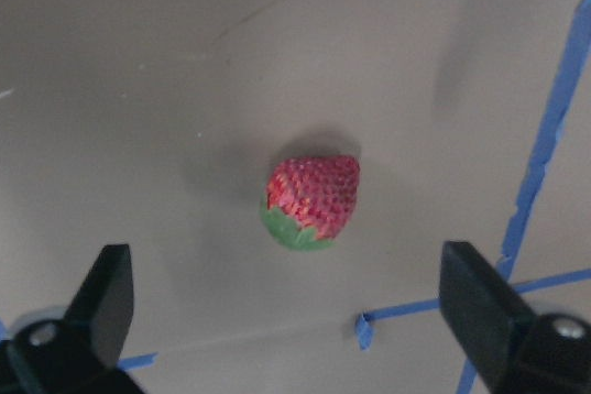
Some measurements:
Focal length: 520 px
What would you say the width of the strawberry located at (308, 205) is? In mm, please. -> 33
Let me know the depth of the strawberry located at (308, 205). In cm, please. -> 17.1
